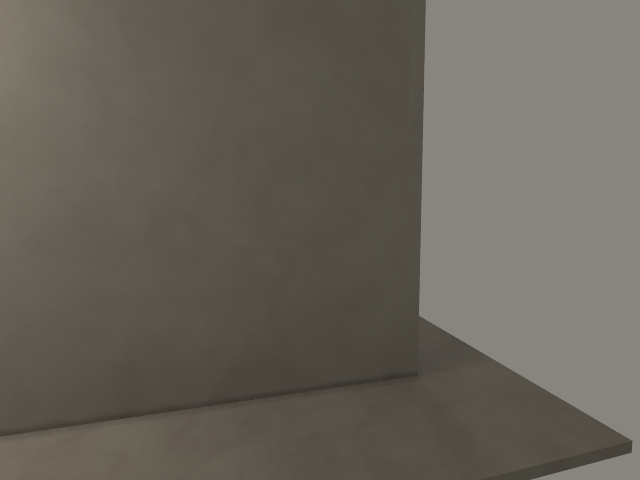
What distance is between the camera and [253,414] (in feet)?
4.199

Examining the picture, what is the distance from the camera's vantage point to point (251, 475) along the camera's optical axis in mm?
975

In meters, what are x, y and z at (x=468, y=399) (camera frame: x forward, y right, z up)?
(1.378, 0.735, -0.789)

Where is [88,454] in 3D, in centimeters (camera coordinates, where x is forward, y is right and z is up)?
(106.6, -88.5, -82.0)

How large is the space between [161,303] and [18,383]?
2.057 ft

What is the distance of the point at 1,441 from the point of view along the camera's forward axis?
1.131 meters

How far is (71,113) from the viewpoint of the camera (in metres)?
1.133

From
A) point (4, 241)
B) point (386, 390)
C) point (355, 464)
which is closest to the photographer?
point (355, 464)

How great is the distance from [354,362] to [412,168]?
3.563 ft

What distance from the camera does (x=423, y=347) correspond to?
1938 millimetres

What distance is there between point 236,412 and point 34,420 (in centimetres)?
83.0

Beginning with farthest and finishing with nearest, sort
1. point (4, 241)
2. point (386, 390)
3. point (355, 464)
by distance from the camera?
point (386, 390) > point (4, 241) > point (355, 464)

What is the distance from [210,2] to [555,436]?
2.343 meters

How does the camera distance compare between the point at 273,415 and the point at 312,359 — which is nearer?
the point at 273,415

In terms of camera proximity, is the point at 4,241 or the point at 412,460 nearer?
the point at 412,460

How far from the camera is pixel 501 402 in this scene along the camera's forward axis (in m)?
1.355

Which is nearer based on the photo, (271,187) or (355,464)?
(355,464)

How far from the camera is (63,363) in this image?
1189 mm

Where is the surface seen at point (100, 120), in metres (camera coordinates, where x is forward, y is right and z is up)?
(1.157, -0.911, 0.496)

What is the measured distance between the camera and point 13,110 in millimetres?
1089

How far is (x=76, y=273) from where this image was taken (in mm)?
1176

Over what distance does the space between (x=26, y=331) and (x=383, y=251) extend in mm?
1619

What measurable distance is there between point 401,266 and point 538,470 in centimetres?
92.7
